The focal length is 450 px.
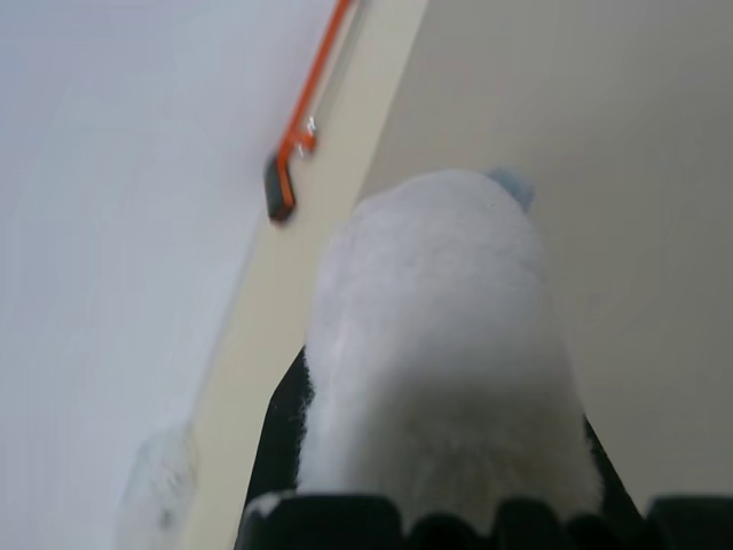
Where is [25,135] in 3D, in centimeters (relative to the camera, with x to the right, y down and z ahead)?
(-31.2, -12.9, 40.8)

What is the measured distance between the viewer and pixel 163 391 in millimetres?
548

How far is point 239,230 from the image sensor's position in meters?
0.540

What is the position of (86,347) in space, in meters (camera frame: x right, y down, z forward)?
(-0.308, 0.078, 0.492)

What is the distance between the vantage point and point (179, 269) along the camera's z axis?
1.705 ft

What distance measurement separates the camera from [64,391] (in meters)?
0.492

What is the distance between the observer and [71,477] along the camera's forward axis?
0.519 m

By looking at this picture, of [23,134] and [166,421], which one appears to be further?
[166,421]

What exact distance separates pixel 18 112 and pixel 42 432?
336mm

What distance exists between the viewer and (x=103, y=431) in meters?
0.525

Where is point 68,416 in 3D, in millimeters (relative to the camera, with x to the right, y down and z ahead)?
(-335, 157, 501)

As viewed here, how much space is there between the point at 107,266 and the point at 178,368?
15.0cm

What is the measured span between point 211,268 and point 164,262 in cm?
5.3

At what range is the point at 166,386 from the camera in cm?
54.9

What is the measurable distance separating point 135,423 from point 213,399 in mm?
101

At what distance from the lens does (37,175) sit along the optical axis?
42.2 cm

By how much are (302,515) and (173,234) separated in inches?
19.81

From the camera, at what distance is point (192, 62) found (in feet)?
1.505

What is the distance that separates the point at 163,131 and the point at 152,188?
0.200ft
